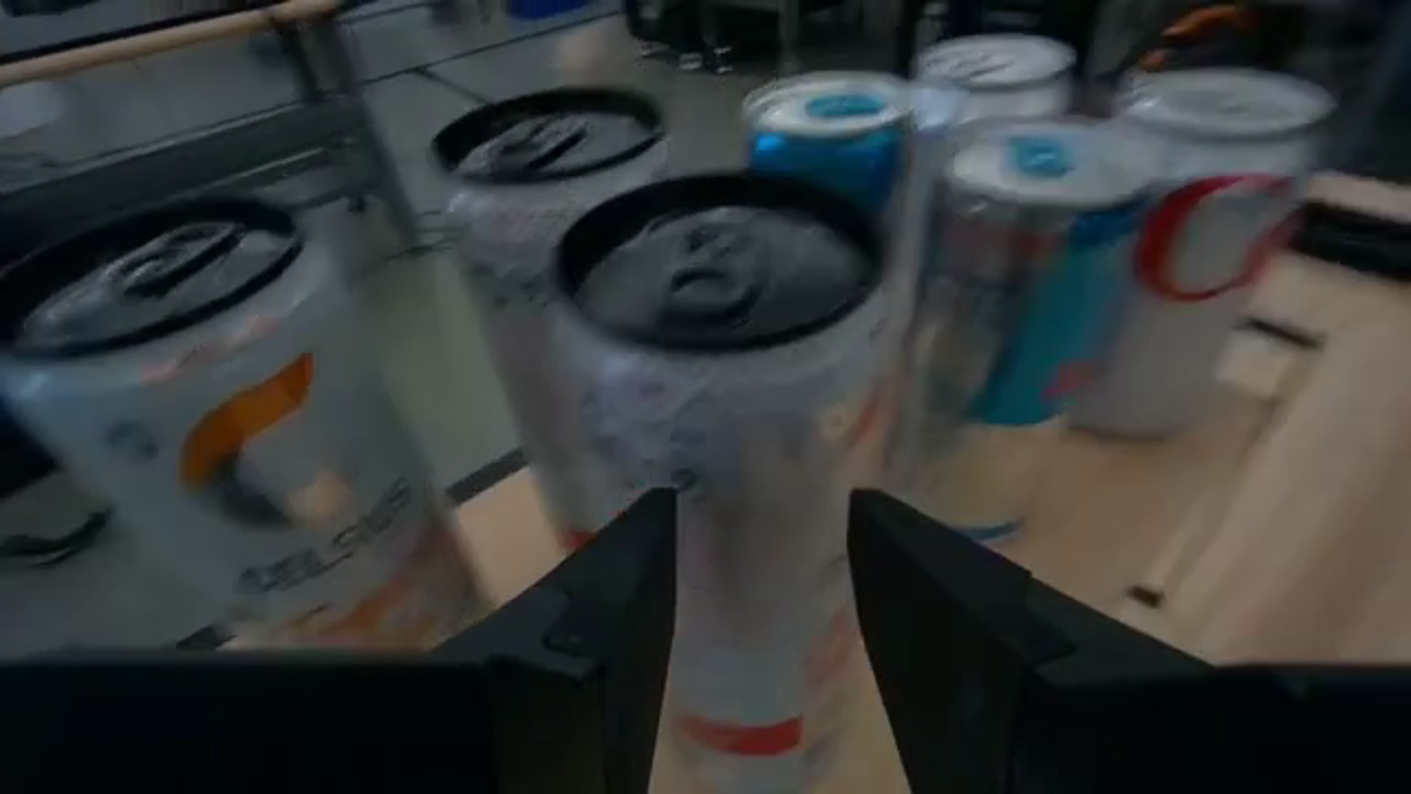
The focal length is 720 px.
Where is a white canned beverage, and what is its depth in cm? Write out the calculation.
Position in the image: (1010, 67)
Edge pixels: (920, 80), (1070, 72)
Size in pixels = sqrt((1070 - 920)^2 + (80 - 72)^2) = 150 px
True size ≈ 5.2 cm
Depth = focal length * true size / size in pixels = 720 * 5.2 / 150 = 25.0 cm
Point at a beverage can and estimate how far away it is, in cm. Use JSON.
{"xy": [1046, 179], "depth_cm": 17.0}
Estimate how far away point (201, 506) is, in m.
0.127
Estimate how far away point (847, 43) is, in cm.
364.7
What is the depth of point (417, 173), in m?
2.904
